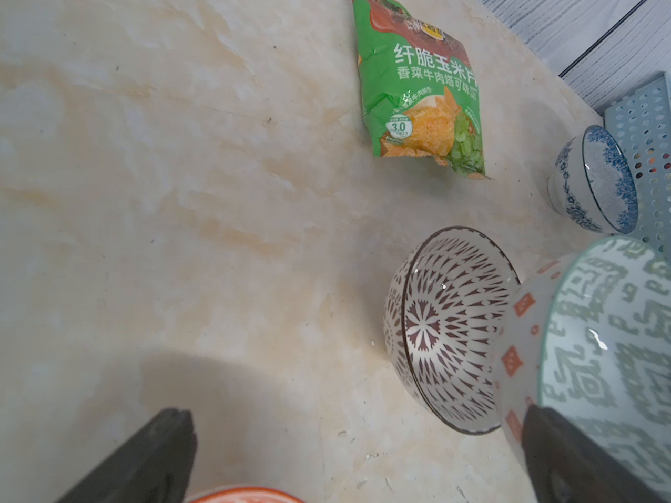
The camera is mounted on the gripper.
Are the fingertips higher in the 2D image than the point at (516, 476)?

yes

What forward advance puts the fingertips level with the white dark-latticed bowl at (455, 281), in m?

0.139

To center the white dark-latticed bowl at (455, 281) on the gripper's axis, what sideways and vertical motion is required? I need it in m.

right 0.079; down 0.065

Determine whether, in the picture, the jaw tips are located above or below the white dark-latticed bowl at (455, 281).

below

